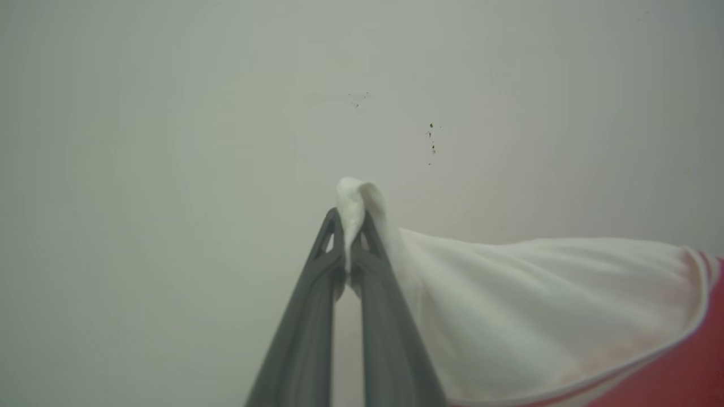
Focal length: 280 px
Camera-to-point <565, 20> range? About 45.3 centimetres
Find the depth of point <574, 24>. About 45.2 centimetres
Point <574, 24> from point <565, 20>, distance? About 1.7 centimetres
